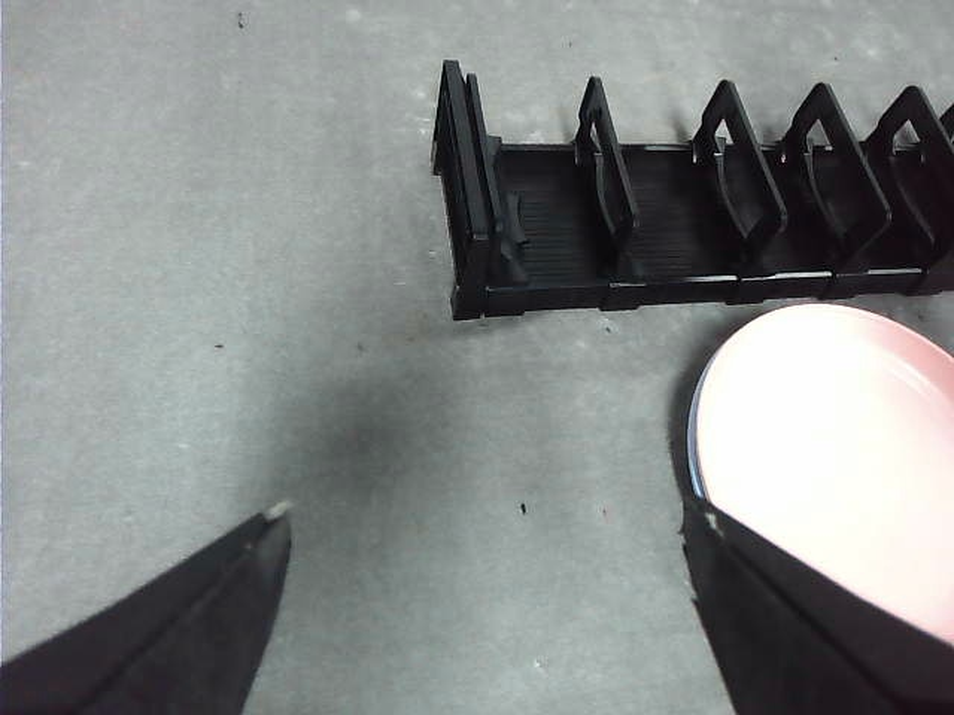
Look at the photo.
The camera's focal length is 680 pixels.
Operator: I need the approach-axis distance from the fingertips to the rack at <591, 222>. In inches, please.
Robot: 12.7 in
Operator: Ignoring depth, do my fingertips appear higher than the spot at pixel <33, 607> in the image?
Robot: yes
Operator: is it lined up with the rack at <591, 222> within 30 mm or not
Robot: no
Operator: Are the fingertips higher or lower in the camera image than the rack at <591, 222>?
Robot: lower
